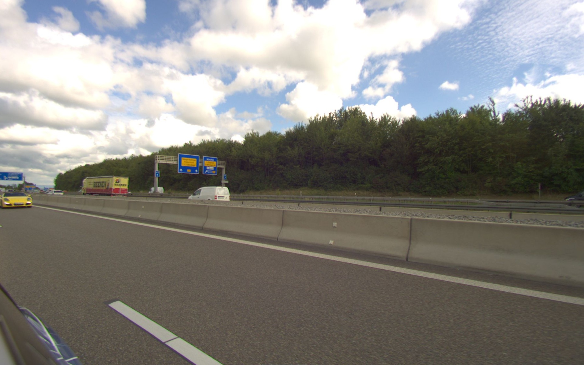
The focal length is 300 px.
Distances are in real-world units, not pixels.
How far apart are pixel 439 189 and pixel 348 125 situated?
1975 cm

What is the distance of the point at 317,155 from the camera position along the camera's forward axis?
62200mm

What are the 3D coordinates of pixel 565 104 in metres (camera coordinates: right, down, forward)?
(36.47, -9.78, 39.78)

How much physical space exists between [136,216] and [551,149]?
1716 inches

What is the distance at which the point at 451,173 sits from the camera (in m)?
43.2

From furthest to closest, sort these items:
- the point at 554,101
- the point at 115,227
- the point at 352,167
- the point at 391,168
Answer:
1. the point at 352,167
2. the point at 391,168
3. the point at 554,101
4. the point at 115,227

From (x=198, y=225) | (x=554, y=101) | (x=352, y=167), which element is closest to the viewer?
(x=198, y=225)

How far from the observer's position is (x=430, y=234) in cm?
581

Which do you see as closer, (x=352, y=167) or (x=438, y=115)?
(x=438, y=115)

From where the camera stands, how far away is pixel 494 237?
5173 mm

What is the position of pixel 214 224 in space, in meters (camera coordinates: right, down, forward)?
(-2.44, 1.41, 10.16)

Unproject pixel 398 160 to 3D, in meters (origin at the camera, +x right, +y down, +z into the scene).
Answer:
(17.52, -3.18, 47.80)

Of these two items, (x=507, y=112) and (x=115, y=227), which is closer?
(x=115, y=227)

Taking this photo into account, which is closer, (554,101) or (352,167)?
(554,101)

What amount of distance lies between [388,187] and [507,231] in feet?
151

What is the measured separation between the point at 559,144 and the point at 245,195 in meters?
37.3

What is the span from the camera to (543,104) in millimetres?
43189

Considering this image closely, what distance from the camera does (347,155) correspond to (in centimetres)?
5436

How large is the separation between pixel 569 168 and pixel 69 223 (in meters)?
47.3

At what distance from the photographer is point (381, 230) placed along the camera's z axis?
642cm

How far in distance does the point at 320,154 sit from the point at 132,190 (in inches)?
1461

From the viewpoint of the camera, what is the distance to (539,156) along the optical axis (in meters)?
38.1

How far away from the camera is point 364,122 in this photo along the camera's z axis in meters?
58.0
